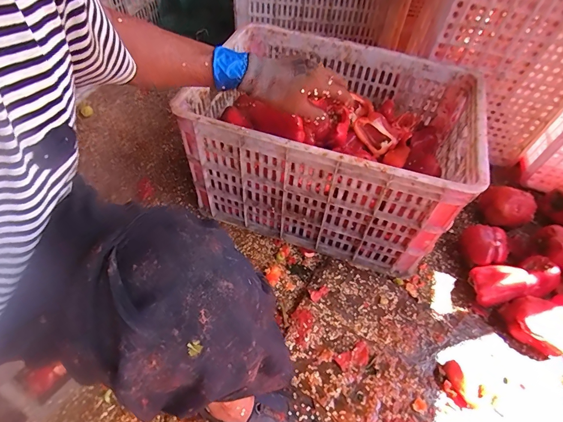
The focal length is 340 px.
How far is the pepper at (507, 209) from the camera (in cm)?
79.0
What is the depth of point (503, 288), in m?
0.643
